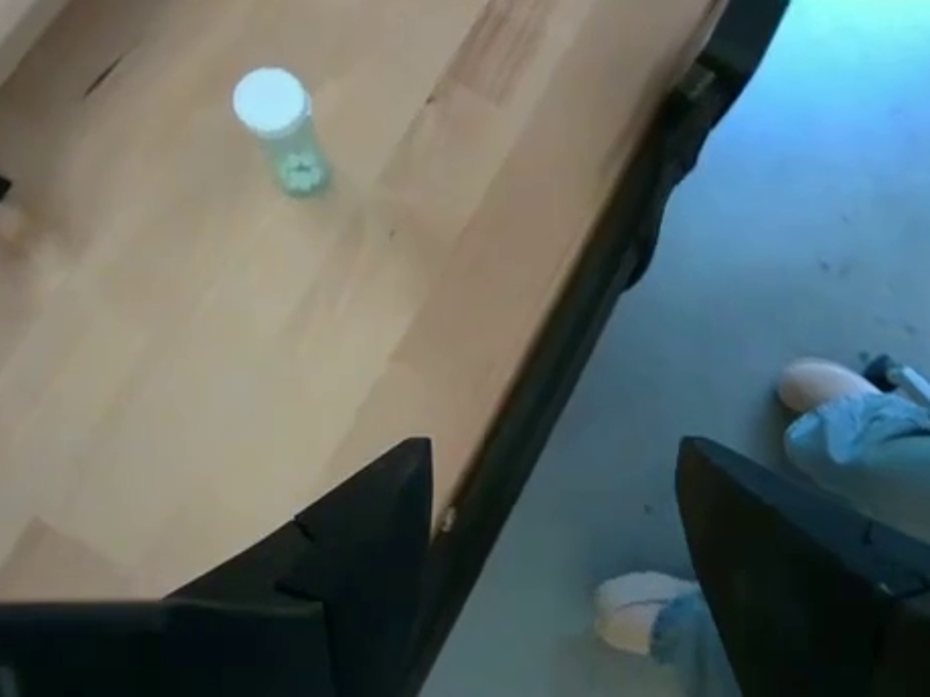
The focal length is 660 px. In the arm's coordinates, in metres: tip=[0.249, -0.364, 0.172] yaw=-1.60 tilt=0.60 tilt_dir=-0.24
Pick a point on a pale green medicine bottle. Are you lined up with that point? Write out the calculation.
Pale green medicine bottle: at (270, 96)
Spot straight below the gripper: (457, 496)
Gap right in the image ~ -0.077 m
Gap up in the image ~ 0.145 m
Image right, in the arm's axes = (cos(yaw), sin(yaw)) = (cos(-1.60), sin(-1.60)) = (-0.029, -1.000)
Image up, in the arm's axes = (-sin(yaw), cos(yaw)) = (1.000, -0.029)
Move = gap right * image right + gap up * image up = -0.077 * (-0.029, -1.000) + 0.145 * (1.000, -0.029) = (0.147, 0.073) m
Target = tip + move = (0.249, -0.364) + (0.147, 0.073) = (0.396, -0.291) m
Distance to move = sqrt(0.147**2 + 0.073**2) = 0.164 m
Lined up (within 0.02 m)? 0.164 >= 0.02, so no
